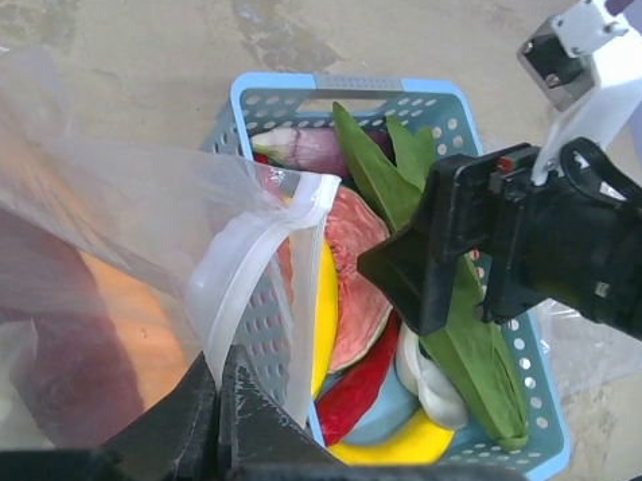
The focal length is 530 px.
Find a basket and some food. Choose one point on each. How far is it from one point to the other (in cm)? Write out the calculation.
Basket: pixel (268, 100), depth ≈ 33.6 cm
Food: pixel (355, 229), depth ≈ 39.3 cm
Offset in the image plane ≈ 10.4 cm
Depth offset = 39.3 - 33.6 = 5.7 cm
Total distance = √(offset in the image plane² + depth offset²) = √(10.4² + 5.7²) = 11.9 cm
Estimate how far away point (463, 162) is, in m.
0.248
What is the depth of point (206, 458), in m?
0.072
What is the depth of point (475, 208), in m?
0.258
